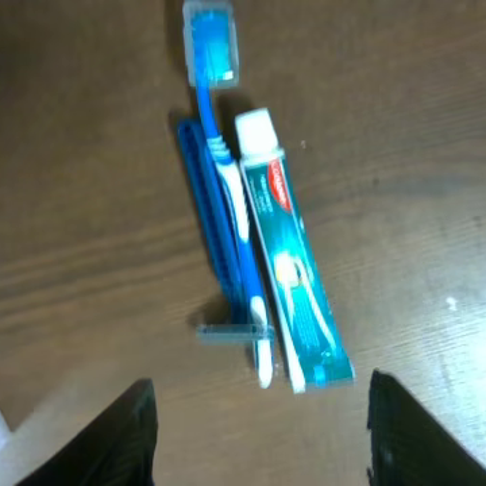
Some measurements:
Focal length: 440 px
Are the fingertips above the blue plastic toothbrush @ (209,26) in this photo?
No.
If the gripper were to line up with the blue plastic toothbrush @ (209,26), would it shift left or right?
Left, no doubt.
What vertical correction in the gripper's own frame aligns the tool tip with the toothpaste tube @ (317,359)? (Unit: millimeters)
The gripper's vertical error to the toothpaste tube @ (317,359), expressed in its own frame, is 82 millimeters down.
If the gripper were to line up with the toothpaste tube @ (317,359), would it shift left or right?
Right, no doubt.
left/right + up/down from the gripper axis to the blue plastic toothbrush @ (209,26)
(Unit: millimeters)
The gripper should go 17 millimeters left and 78 millimeters up.
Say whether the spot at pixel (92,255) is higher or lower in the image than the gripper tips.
In the image, the spot at pixel (92,255) appears higher than the gripper tips.
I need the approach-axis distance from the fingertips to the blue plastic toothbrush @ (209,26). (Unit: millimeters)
148 millimeters from the fingertips.
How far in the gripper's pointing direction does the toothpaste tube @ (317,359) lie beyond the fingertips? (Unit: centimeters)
The toothpaste tube @ (317,359) is 11.4 centimeters ahead.
